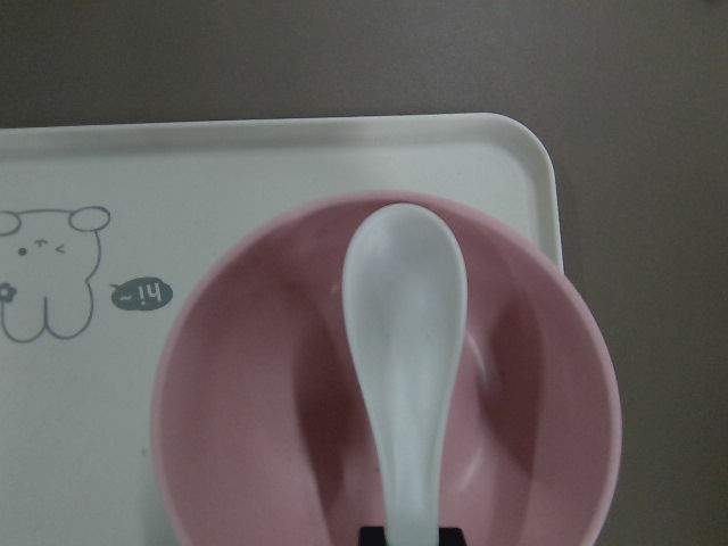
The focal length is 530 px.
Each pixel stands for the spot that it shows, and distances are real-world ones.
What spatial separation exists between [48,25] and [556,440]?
301mm

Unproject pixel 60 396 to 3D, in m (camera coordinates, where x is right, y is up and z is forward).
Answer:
(-0.142, -0.058, 0.245)

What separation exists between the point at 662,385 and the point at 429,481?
0.18 meters

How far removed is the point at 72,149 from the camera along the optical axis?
0.836 feet

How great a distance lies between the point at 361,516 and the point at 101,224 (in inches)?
7.10

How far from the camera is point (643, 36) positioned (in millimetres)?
285

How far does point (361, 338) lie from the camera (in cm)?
15.5

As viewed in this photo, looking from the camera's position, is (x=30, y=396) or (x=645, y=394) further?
(x=645, y=394)

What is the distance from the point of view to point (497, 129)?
266 mm

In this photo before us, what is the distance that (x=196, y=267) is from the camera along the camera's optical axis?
25.5 centimetres

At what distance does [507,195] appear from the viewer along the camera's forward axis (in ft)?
0.88

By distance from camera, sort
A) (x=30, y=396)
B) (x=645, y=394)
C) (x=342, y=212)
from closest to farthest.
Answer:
(x=342, y=212)
(x=30, y=396)
(x=645, y=394)

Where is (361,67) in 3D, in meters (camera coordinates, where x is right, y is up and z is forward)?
(-0.002, 0.105, 0.272)

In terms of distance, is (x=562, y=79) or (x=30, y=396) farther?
(x=562, y=79)

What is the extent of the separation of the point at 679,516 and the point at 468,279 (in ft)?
0.59

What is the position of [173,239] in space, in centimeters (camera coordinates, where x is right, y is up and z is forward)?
(-9.3, 1.5, 25.5)

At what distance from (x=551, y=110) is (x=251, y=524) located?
24.0cm

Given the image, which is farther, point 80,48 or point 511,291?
point 80,48

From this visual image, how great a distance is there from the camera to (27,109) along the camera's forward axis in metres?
0.26

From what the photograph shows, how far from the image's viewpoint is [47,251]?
0.25 meters

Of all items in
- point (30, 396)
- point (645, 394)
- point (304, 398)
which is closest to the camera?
point (304, 398)

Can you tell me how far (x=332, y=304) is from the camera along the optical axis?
0.714ft

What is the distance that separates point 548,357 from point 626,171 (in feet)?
0.47
